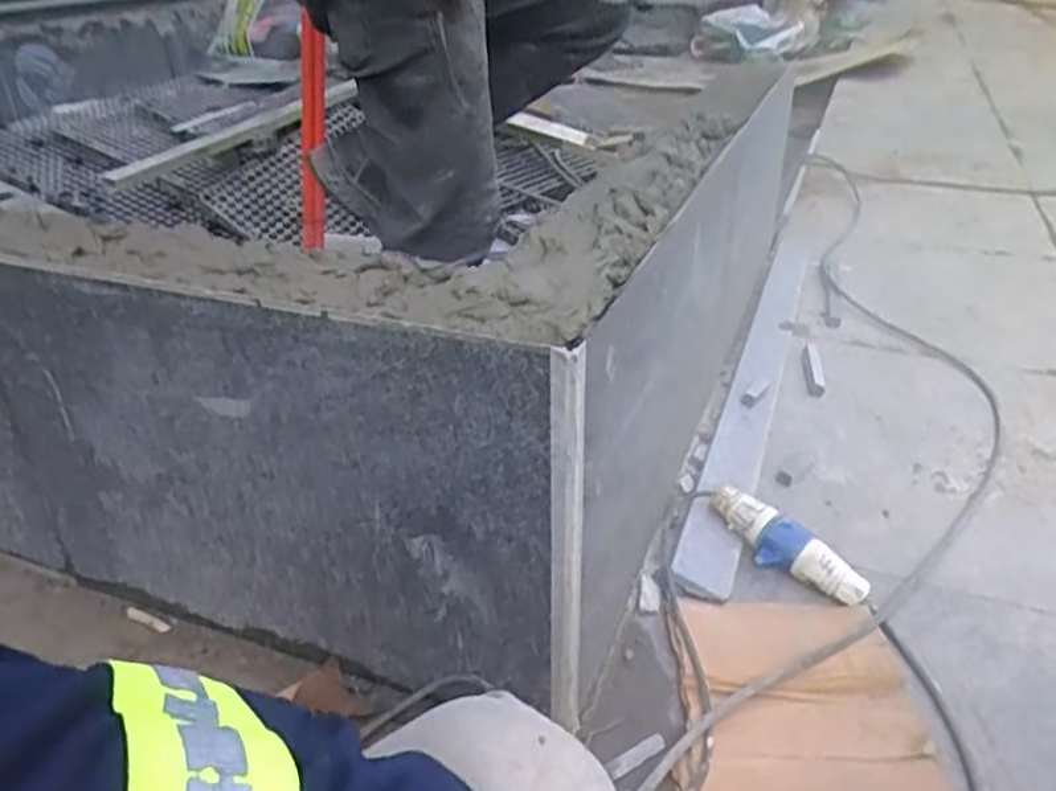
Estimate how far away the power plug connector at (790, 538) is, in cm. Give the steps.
Endpoints: (710, 502), (867, 598)
Real size ~ 21.0 cm
Apparent size = sqrt((867 - 710)**2 + (598 - 502)**2) = 184 px
Focal length ~ 810 px
Distance from the camera = focal length * real size / apparent size = 810 * 21.0 / 184 = 92.4 cm
